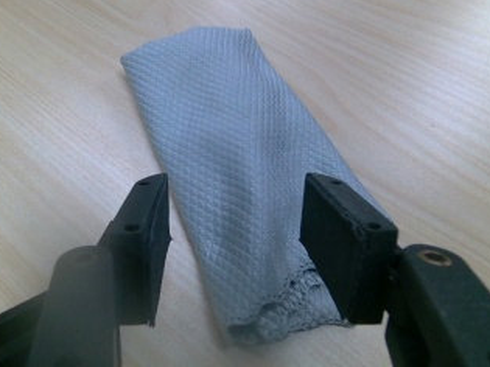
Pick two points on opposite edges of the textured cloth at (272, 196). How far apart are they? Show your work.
True span ≈ 13.8 cm
Edge pixels: (210, 28), (320, 324)
Span in pixels = √((320 - 210)² + (324 - 28)²) = 316 px
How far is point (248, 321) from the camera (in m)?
0.107
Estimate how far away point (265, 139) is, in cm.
13.7
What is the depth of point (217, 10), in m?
0.200
